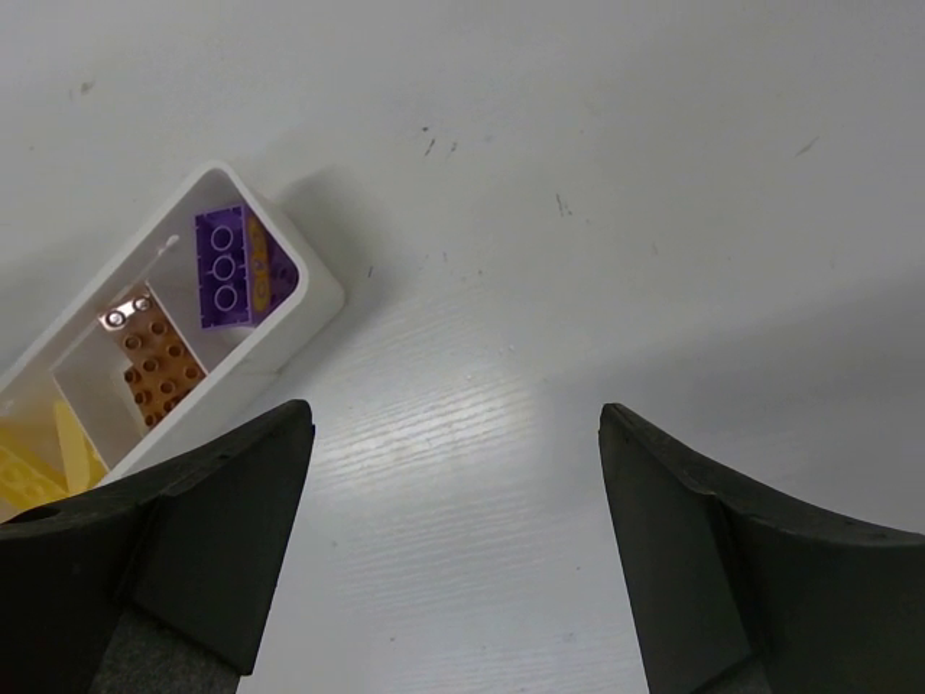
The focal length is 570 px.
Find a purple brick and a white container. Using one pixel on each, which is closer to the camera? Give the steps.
Purple brick: pixel (249, 275), depth: about 28.8 cm
White container: pixel (75, 362), depth: about 34.4 cm
Depths: 28.8 < 34.4
Closer to the camera: purple brick
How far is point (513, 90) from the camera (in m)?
0.320
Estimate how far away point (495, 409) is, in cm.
31.0
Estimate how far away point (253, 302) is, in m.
0.291
